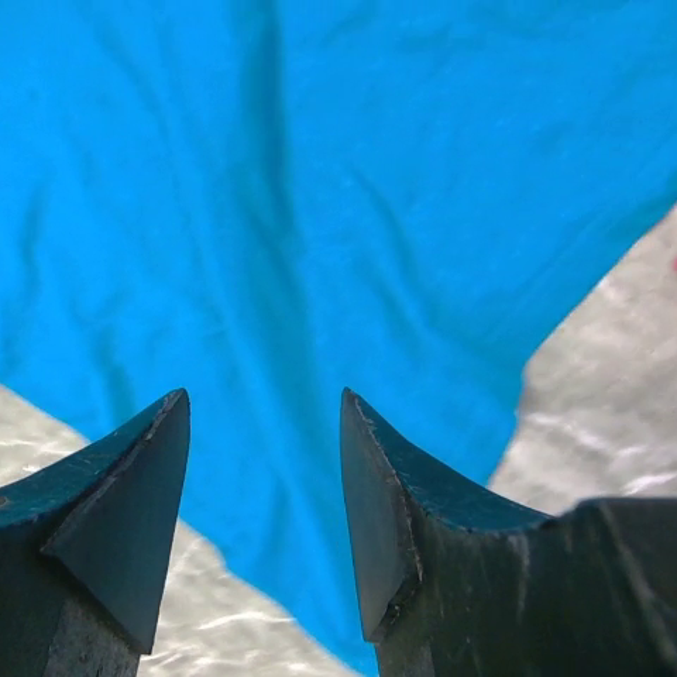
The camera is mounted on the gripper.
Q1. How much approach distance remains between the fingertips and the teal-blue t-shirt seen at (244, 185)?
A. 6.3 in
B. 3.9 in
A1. A

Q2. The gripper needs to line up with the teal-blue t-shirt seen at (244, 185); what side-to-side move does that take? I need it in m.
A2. 0.015 m left.

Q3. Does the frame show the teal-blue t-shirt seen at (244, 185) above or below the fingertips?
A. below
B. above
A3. B

